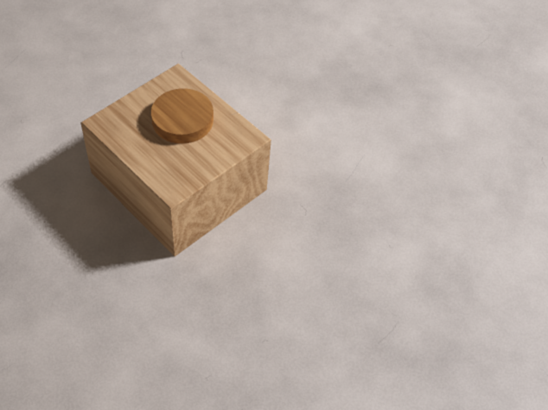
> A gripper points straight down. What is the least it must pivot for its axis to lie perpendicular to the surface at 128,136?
About 0°
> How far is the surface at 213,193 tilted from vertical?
About 0°
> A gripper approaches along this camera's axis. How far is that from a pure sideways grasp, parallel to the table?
About 54°
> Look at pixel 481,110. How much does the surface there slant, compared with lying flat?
About 0°
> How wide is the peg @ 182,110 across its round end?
About 0.03 m
